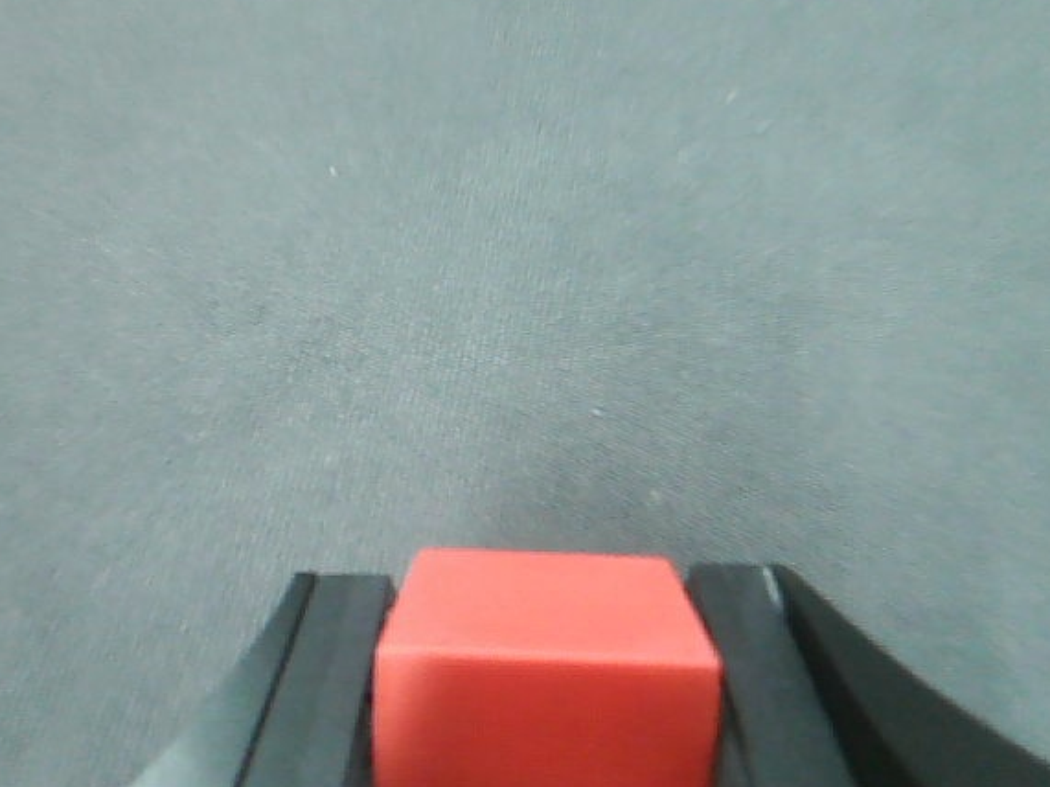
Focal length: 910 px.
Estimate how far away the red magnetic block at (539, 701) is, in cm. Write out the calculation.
Actual size ≈ 3.3 cm
Edge pixels: (374, 701), (719, 701)
Apparent size = 719 − 374 = 345 px
Depth = focal length × actual size / apparent size = 910 × 3.3 / 345 = 8.7 cm
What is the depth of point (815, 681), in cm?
8.9
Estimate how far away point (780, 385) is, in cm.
28.8
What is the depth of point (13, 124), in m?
0.345
